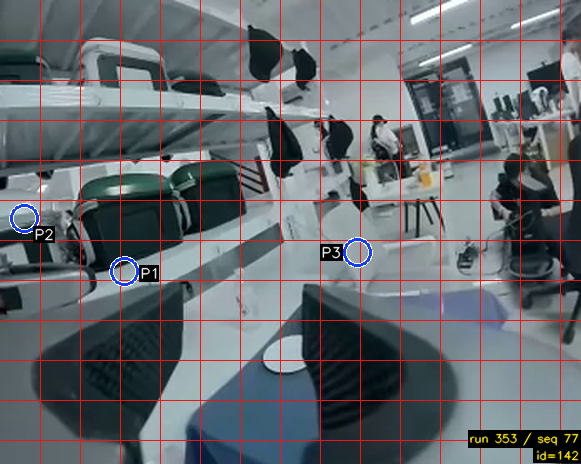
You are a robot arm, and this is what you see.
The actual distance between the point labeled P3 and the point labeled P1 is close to 40 inches.
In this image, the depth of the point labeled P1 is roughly 21 inches.
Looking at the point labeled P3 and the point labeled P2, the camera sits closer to the point labeled P2.
